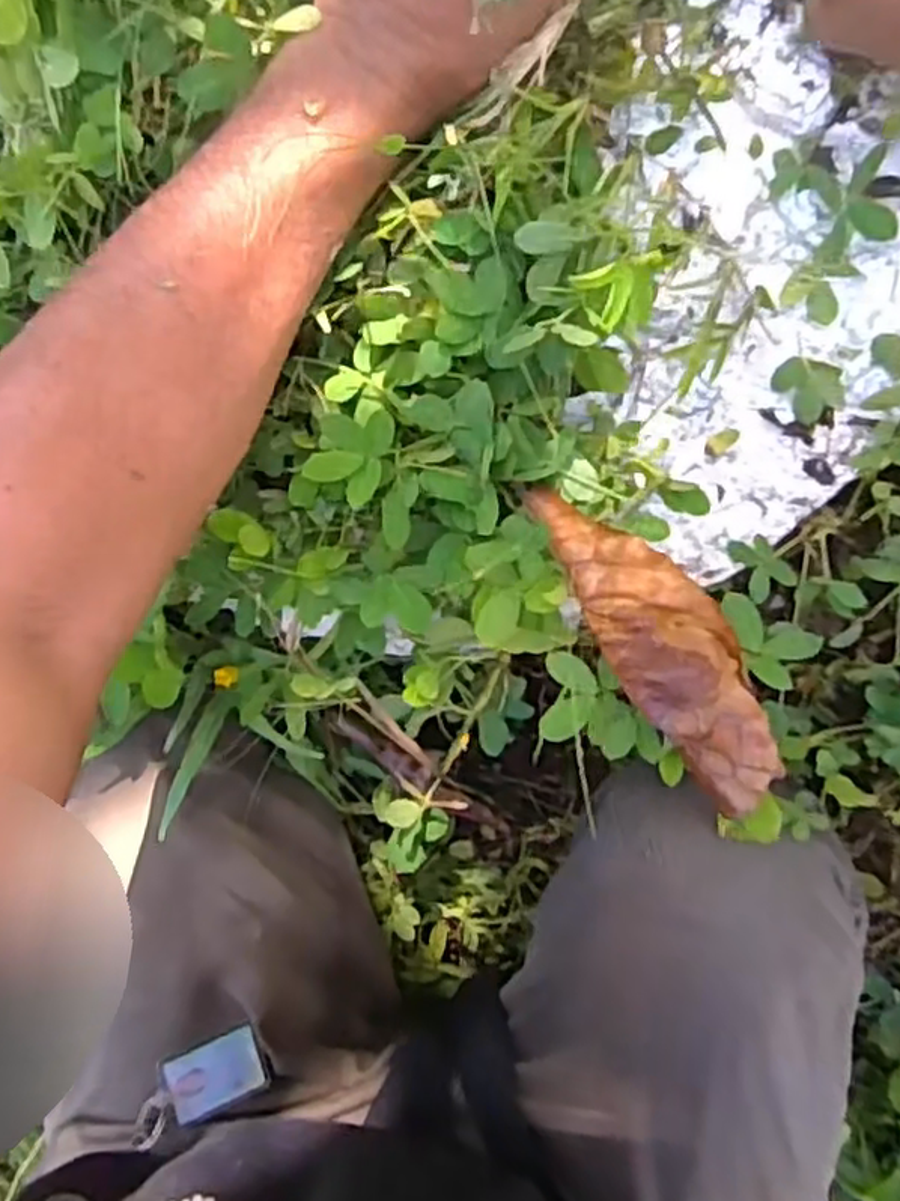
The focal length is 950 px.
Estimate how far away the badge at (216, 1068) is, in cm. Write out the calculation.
Edge pixels: (166, 1099), (265, 1052)
Real size ≈ 5.9 cm
Size in pixels = √((265 − 166)² + (1099 − 1052)²) = 110 px
Depth = focal length × real size ÷ size in pixels = 950 × 5.9 ÷ 110 = 51.0 cm
